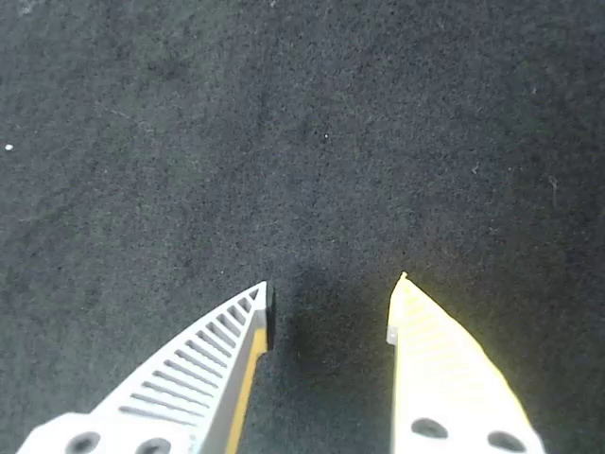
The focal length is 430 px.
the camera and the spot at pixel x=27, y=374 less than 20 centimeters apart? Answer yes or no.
Yes.
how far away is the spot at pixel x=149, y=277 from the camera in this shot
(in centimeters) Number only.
14.0
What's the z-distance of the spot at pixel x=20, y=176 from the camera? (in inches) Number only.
5.8
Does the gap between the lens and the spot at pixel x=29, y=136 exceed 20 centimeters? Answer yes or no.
No.
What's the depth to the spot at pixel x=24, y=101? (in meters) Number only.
0.149
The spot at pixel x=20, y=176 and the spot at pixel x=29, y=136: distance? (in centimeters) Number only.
1.4
